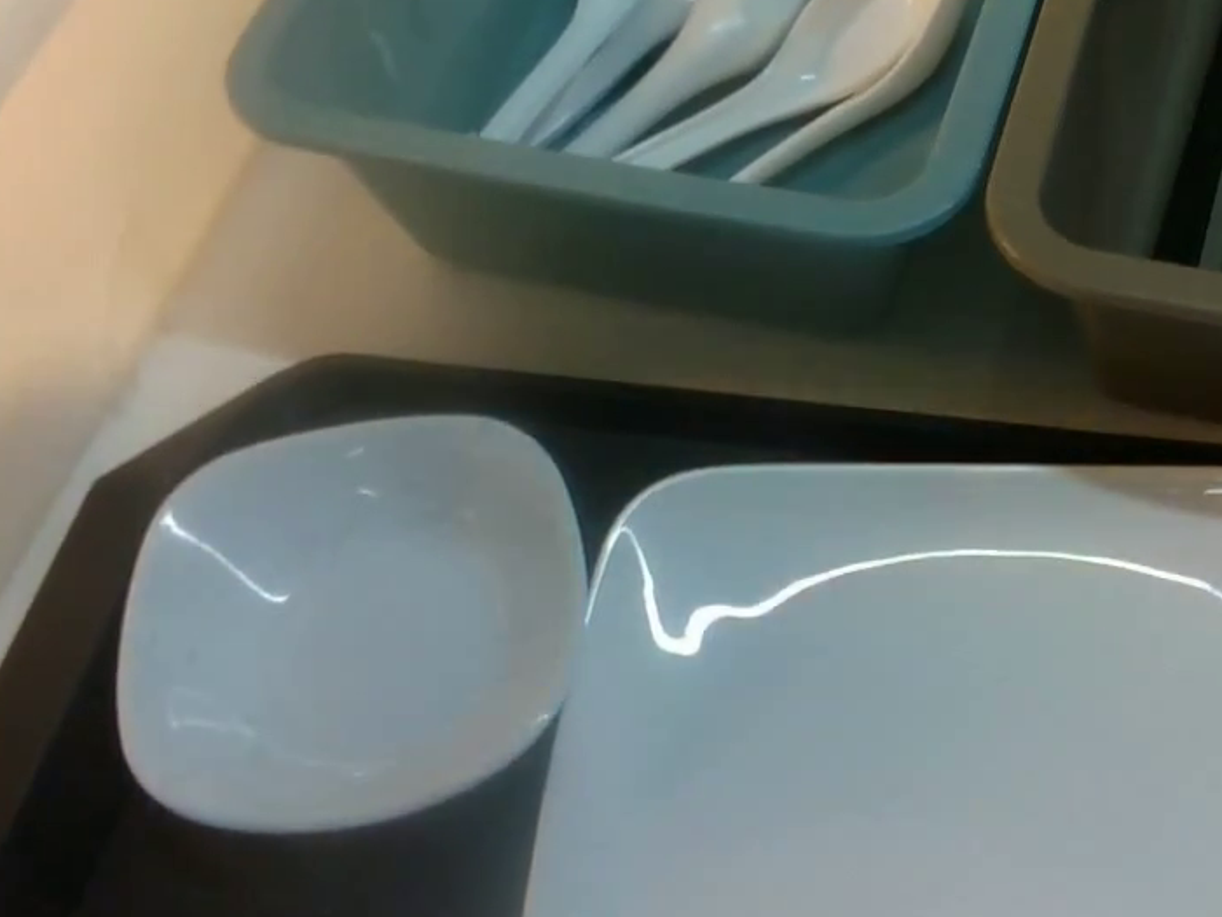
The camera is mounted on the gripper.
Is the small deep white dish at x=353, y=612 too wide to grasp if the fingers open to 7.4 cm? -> yes
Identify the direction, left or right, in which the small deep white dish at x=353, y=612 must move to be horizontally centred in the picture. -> right
